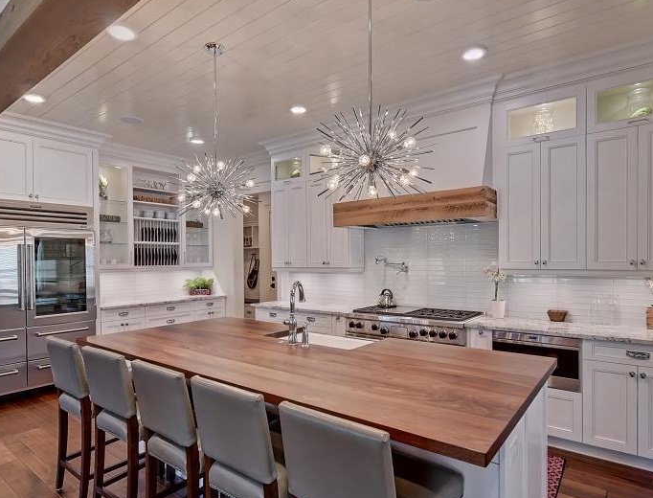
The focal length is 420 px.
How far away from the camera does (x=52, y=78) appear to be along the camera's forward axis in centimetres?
330

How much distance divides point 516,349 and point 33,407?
15.1ft

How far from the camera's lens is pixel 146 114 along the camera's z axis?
419 cm

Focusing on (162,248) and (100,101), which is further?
(162,248)

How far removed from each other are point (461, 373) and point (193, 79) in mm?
2941

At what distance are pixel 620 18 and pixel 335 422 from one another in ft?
9.74

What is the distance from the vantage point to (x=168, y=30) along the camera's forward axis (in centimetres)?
267

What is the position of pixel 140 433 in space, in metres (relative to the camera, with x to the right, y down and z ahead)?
(-1.11, 1.10, 2.42)

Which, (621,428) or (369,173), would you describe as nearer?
(369,173)

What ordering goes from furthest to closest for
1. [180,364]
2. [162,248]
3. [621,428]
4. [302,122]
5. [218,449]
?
[162,248], [302,122], [621,428], [180,364], [218,449]

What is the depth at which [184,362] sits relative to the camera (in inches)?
85.7

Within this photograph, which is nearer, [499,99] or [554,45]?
[554,45]

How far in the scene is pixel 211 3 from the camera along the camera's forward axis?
7.89ft

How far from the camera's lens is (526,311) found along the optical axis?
12.4 ft

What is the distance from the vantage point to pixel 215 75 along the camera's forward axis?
330 centimetres

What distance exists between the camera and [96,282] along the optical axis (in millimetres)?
4759

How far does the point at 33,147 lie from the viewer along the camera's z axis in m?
4.38

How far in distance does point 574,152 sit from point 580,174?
181mm

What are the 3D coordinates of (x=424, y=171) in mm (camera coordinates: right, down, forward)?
(908, -710, 3912)

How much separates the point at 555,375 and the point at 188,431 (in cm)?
270

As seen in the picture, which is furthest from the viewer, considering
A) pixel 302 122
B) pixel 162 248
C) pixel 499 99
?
pixel 162 248

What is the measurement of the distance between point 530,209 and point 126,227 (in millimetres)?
4721

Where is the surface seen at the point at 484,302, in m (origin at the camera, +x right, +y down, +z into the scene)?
(1.51, 0.51, 3.99)
